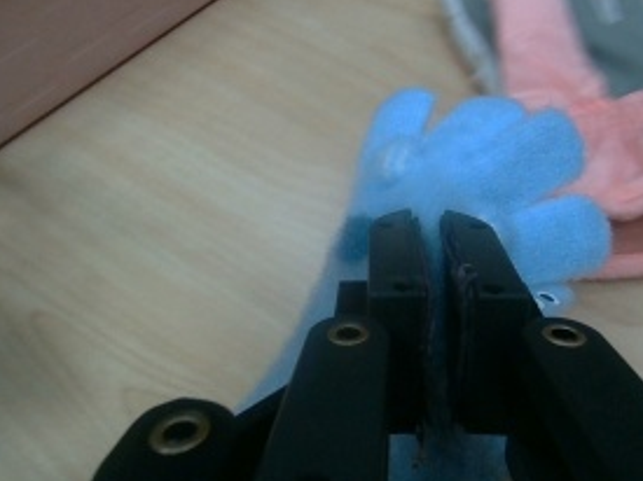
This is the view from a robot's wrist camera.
- quick q: the spot at pixel 445,17 farther from cam than the spot at pixel 134,281? Return JSON.
- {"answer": true}
- Estimate the distance from the camera to the spot at pixel 40,255. Use inches. Return JSON.
- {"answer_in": 9.6}
- Estimate how far from the lens the spot at pixel 466,269 is. Use inches. Return JSON.
- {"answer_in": 3.1}
